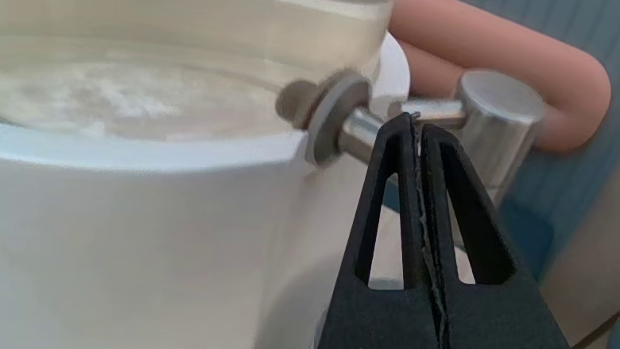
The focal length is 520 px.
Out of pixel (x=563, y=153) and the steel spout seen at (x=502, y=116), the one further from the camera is pixel (x=563, y=153).
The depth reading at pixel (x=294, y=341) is 25 centimeters.
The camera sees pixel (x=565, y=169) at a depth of 109 centimeters.
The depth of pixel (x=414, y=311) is 8 centimeters.
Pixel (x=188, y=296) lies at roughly 18 centimeters from the camera.
